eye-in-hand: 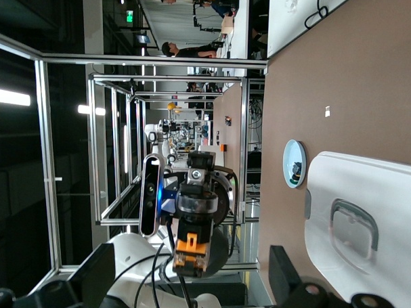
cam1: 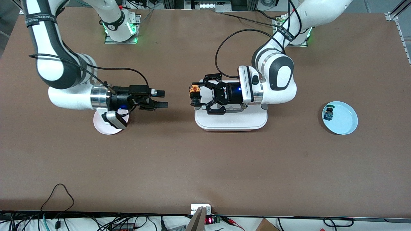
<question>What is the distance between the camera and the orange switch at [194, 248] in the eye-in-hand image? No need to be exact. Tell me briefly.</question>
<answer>Around 28 centimeters.</answer>
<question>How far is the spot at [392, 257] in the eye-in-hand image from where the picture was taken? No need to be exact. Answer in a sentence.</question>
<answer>It's about 32 centimeters away.</answer>
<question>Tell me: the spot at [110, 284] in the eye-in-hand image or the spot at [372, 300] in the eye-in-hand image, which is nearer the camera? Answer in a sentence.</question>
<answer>The nearer one is the spot at [372, 300] in the eye-in-hand image.</answer>
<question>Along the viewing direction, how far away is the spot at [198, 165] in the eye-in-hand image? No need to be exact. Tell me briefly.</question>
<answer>Somewhere near 31 centimeters.</answer>
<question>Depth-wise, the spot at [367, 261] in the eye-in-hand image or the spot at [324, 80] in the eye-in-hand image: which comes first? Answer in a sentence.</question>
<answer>The nearer one is the spot at [367, 261] in the eye-in-hand image.</answer>
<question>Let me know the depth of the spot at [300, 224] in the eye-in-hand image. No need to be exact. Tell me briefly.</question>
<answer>Approximately 95 centimeters.</answer>
